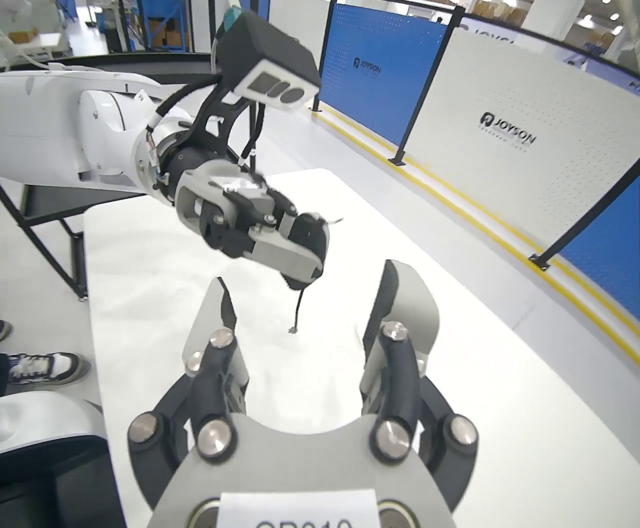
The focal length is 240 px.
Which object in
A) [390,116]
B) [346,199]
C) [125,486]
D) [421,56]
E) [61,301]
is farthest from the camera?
[390,116]

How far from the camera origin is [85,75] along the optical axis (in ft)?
0.653

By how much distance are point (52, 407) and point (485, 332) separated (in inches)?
34.10

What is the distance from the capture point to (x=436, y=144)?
1.791m

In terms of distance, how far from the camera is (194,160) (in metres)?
0.193

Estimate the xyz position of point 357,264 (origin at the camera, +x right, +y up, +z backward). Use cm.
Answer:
(8.7, 0.4, -46.5)

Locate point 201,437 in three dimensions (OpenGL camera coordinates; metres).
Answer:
(-0.026, -0.040, -0.058)

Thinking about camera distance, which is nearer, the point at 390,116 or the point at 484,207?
the point at 484,207

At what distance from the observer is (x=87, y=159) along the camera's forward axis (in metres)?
0.227

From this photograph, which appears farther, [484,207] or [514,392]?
[484,207]

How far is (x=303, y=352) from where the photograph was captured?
337mm

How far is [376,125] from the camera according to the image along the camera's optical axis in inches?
84.15

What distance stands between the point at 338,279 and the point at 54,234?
1462 millimetres

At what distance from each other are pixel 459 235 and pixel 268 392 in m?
1.728

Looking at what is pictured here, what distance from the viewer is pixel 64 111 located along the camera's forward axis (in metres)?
0.202

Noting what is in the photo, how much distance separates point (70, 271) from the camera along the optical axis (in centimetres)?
99.9

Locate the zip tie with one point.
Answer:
(296, 319)

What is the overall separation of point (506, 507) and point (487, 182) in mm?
1899
